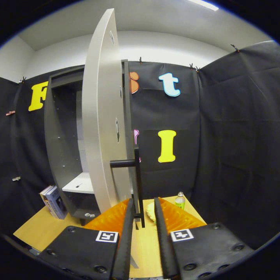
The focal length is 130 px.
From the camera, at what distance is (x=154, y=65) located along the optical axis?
114.2 centimetres

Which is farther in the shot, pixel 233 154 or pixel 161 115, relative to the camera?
pixel 161 115

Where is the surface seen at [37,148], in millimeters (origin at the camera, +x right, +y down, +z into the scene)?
(-886, 70, 843)

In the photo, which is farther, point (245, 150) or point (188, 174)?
point (188, 174)

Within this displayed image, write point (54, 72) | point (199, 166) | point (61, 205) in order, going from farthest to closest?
point (199, 166) → point (54, 72) → point (61, 205)

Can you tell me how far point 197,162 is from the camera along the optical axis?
1.24m

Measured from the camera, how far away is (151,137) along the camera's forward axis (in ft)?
3.79

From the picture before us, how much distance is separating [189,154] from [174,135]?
0.28 m

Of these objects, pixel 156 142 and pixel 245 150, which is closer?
pixel 245 150

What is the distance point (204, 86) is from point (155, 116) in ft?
2.35

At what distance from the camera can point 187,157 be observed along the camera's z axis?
1.22 metres

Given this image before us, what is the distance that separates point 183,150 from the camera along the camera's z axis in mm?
1208

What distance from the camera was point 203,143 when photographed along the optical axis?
1198 mm

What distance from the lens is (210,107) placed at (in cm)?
113.1

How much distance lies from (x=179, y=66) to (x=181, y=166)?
4.223 ft

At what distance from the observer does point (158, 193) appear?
3.917 ft

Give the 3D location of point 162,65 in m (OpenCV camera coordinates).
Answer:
(0.235, -0.937, 1.155)

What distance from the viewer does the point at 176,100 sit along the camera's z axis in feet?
3.86

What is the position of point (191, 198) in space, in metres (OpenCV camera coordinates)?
(0.620, 0.811, 1.296)

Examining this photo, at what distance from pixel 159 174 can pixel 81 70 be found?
1141 millimetres

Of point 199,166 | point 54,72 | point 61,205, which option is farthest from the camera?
point 199,166

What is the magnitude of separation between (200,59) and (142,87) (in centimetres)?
104.7

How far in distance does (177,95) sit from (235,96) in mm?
572
